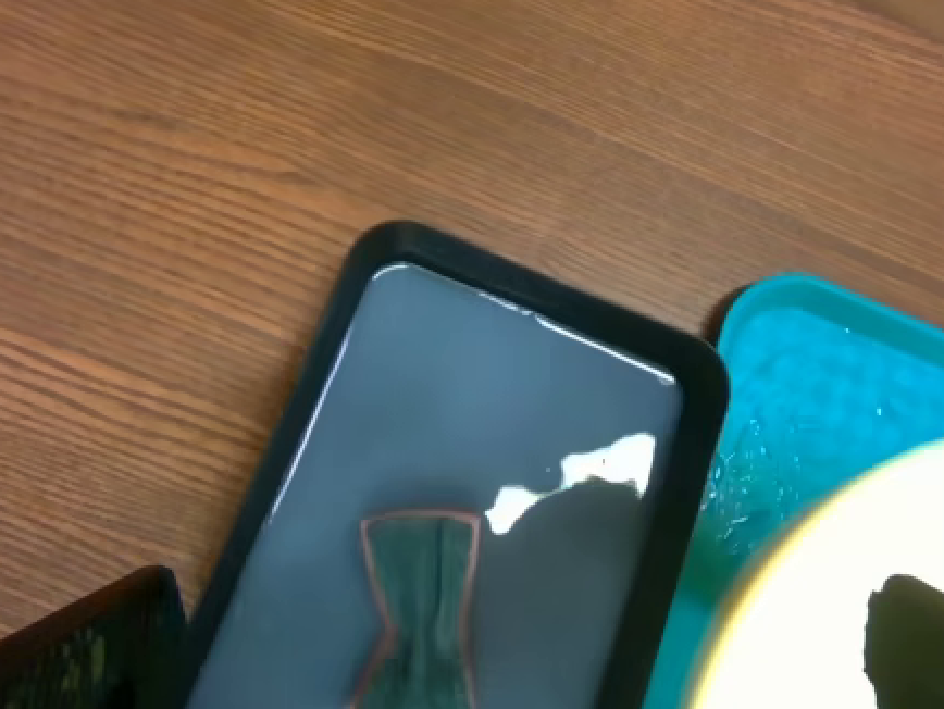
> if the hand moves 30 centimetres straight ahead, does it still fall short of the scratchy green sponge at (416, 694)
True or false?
False.
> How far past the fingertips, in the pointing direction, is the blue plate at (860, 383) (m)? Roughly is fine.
About 0.27 metres, forward only.
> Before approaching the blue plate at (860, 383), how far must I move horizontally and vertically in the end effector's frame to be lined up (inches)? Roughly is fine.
The alignment correction needed for the blue plate at (860, 383) in the tool frame is 7 inches right and 4 inches down.
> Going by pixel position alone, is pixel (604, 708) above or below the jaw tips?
Pixel (604, 708) appears below the jaw tips in the picture.
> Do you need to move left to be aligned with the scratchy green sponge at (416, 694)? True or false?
True.
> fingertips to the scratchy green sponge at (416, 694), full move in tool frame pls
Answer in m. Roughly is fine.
Move 0.05 metres left, 0.20 metres down and 0.14 metres forward.
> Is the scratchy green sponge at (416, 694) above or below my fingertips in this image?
The scratchy green sponge at (416, 694) appears below the fingertips in the image.
